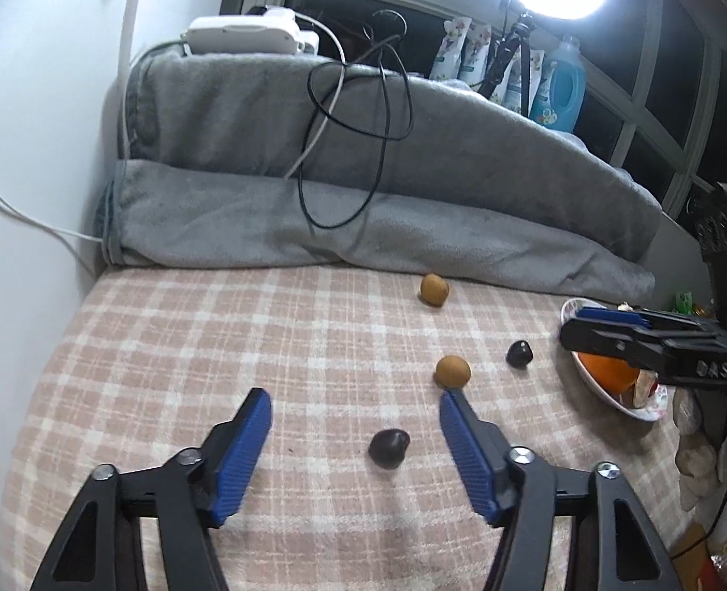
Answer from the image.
**Question:** Depth-wise, how much farther is the folded grey blanket at column 362, row 235 than the brown round fruit at column 452, row 370 in m? A rough figure will do. Reply in plain English.
**Answer:** Approximately 0.09 meters.

**Question:** Next, the distance between the dark fruit at column 388, row 447 and the brown round fruit at column 452, row 370. I need it in m. A rough figure will do. Reply in plain English.
**Answer:** roughly 0.08 meters

**Question:** Where along the depth axis is point column 283, row 251, counting from the camera in m? A rough figure will do. Reply in plain English.
**Answer:** Somewhere near 0.30 meters.

**Question:** Quick sanity check: point column 339, row 576 more than 0.2 meters out from the camera? Return a boolean.
**Answer:** False

**Question:** From this vantage point, how far off is the dark fruit at column 388, row 447 in m? A rough figure will do. Reply in plain English.
**Answer:** Depth: 0.17 meters.

**Question:** Estimate the camera's range to point column 386, row 496. I need it in m. A rough figure will do. Reply in plain English.
**Answer:** The depth is 0.15 meters.

**Question:** How far does the camera sit from point column 217, row 411 in m? A rough figure will do. Reply in plain English.
**Answer:** Depth: 0.17 meters.

**Question:** Give me the depth of point column 552, row 239. I need it in m. A rough figure will do. Reply in plain English.
**Answer:** About 0.37 meters.

